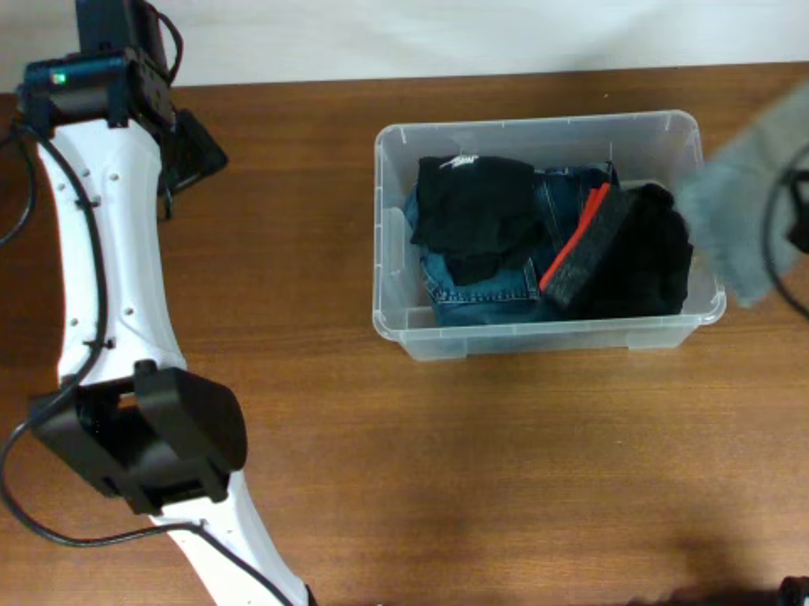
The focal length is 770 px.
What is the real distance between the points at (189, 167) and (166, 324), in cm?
24.9
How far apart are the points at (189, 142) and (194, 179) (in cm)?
3.4
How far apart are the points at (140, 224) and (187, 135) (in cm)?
23.0
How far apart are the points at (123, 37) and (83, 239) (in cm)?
18.6
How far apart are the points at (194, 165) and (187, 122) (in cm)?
5.9
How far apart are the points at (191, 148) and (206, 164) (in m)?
0.019
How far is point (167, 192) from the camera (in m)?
0.705
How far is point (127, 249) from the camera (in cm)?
49.5
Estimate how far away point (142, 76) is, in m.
0.534
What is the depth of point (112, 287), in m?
0.487
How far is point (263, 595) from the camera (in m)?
0.625
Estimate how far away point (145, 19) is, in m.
0.614
